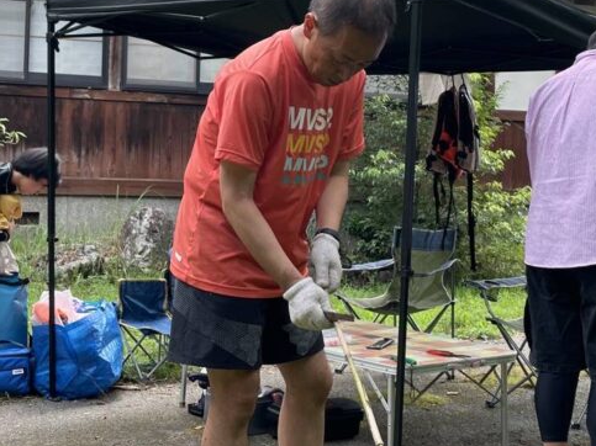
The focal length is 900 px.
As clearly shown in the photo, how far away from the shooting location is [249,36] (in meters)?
5.71

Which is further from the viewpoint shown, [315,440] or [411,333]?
[411,333]

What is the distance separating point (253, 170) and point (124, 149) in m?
7.42

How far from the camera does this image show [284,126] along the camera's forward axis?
2.43m

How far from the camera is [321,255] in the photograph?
269cm

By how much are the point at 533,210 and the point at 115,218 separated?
6.66 meters

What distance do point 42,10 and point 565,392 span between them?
7.63 meters

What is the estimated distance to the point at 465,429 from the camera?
4.68m

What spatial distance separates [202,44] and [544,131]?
2.97 m

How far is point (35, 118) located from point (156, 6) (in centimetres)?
541

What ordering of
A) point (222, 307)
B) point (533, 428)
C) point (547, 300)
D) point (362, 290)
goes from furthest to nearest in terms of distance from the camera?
point (362, 290) → point (533, 428) → point (547, 300) → point (222, 307)

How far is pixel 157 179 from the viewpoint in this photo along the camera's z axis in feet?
31.7

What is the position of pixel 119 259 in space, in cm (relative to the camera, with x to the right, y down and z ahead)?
(-179, 36, 898)

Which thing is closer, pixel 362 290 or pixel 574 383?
pixel 574 383

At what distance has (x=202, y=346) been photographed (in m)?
2.47

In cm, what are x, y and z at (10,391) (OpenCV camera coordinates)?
(-159, 92, 499)

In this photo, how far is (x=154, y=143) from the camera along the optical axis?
9660 mm

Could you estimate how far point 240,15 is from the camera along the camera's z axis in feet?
17.2

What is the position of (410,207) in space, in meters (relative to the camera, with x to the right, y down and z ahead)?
(0.43, -0.06, 3.44)

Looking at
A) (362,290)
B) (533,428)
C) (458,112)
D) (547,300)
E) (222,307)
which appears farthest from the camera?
(362,290)

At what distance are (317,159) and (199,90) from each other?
294 inches

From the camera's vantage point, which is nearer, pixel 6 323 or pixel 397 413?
pixel 397 413

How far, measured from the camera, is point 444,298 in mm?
5739
